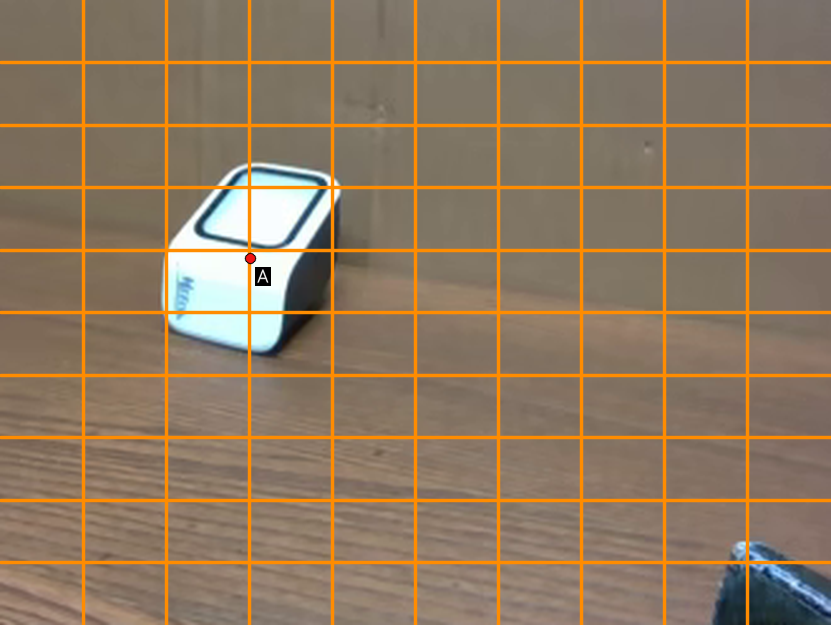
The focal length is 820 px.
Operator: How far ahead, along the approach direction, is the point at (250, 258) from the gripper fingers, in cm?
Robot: Around 40.9 cm forward.
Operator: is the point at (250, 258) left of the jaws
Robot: yep
